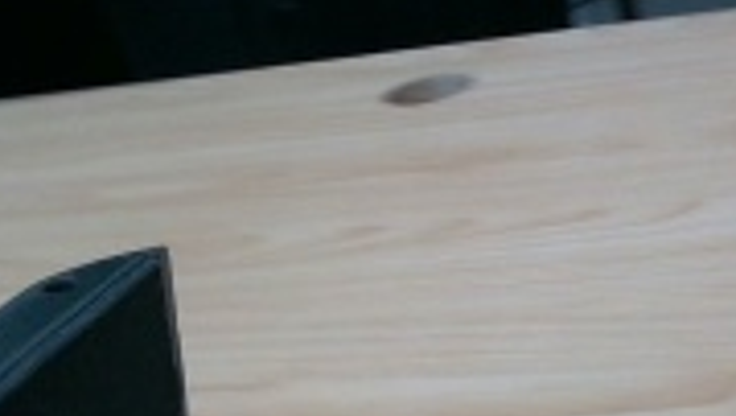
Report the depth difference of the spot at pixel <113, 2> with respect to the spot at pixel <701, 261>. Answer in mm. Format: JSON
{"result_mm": 1404}
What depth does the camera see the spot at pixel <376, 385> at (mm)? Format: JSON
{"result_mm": 248}
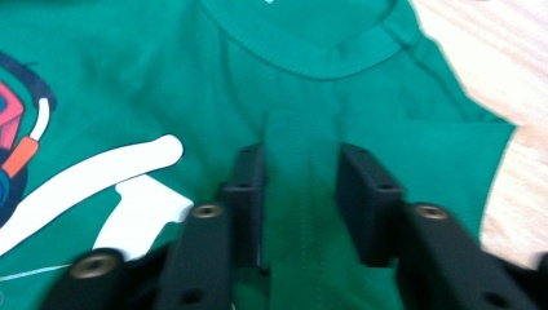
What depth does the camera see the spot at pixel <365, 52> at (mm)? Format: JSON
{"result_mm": 144}
